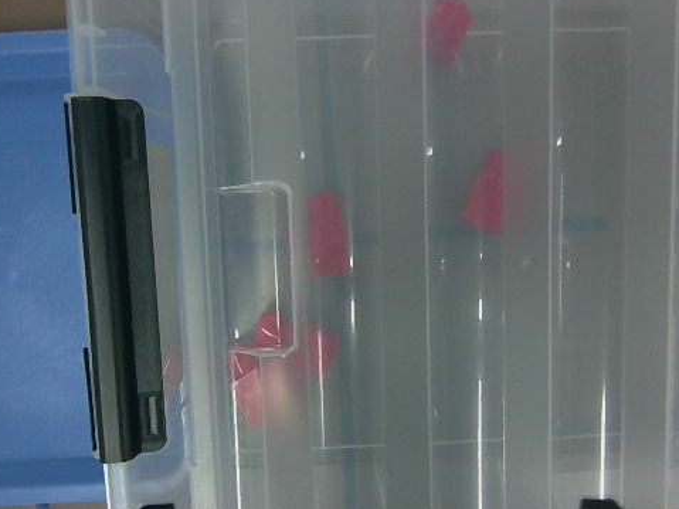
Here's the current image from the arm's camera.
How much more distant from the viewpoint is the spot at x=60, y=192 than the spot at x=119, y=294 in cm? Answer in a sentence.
The spot at x=60, y=192 sits deeper in the scene than the spot at x=119, y=294, by 16.4 cm.

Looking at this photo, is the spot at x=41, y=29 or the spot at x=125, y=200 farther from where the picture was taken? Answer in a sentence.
Checking the spot at x=41, y=29 against the spot at x=125, y=200, the farther from the camera turns out to be the spot at x=41, y=29.

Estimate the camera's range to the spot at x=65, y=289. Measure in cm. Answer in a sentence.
Seen from the camera, the spot at x=65, y=289 lies at a depth of 47.6 cm.

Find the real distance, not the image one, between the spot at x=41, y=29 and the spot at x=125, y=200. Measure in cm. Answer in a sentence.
The 3D distance between the spot at x=41, y=29 and the spot at x=125, y=200 comes to 22.9 cm.

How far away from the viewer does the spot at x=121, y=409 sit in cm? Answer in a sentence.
Measured from the camera, the spot at x=121, y=409 is 31.1 cm away.

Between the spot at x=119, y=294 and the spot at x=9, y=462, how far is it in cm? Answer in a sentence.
Measured in 3D, the distance from the spot at x=9, y=462 to the spot at x=119, y=294 is 27.2 cm.

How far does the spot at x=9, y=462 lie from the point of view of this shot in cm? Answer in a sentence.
From the viewpoint of this photo, the spot at x=9, y=462 is 48.7 cm away.

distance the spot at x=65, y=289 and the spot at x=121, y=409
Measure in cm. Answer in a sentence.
Going straight from the spot at x=65, y=289 to the spot at x=121, y=409 covers 19.7 cm.

